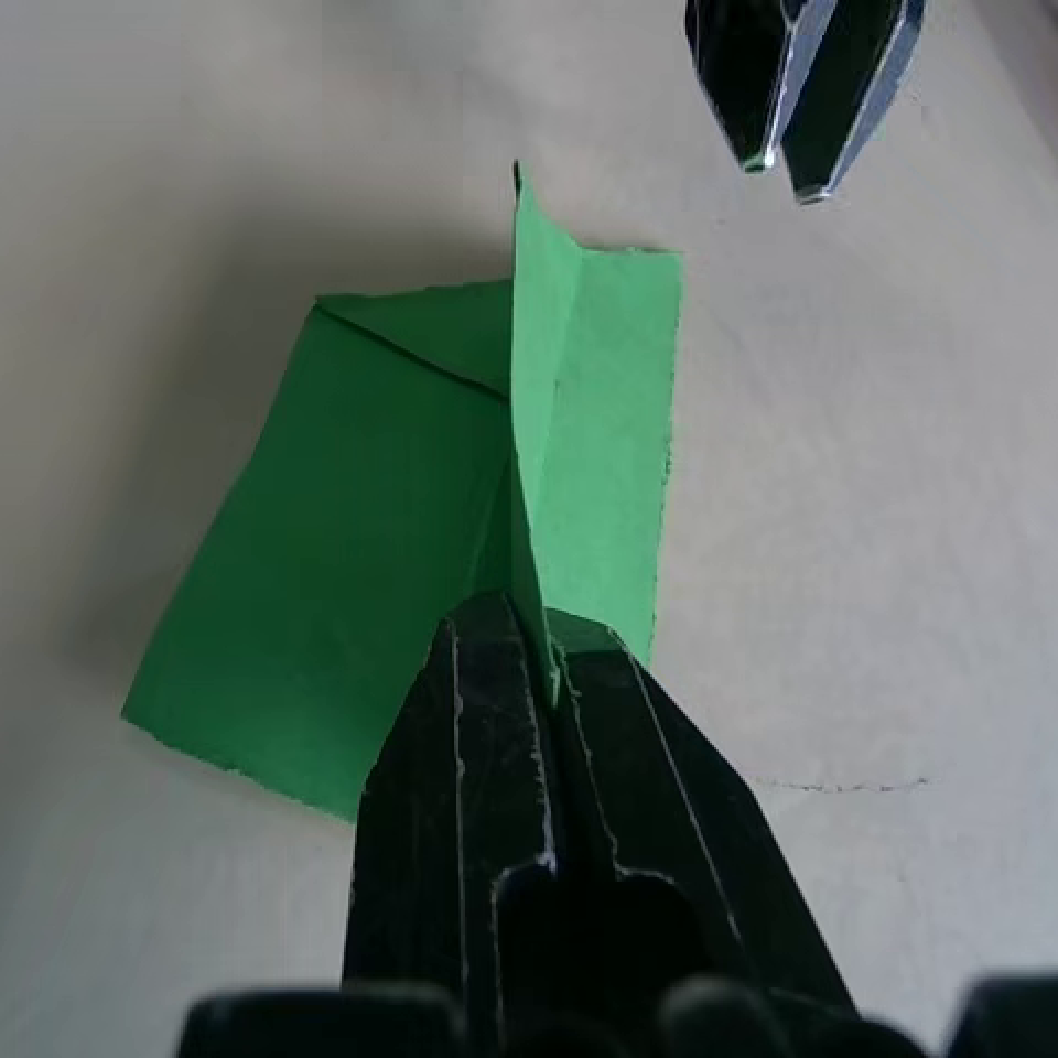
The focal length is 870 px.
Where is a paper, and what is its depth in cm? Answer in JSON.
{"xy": [466, 441], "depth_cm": 13.7}
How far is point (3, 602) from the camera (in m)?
0.099
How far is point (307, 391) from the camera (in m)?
0.134
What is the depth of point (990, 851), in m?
0.160
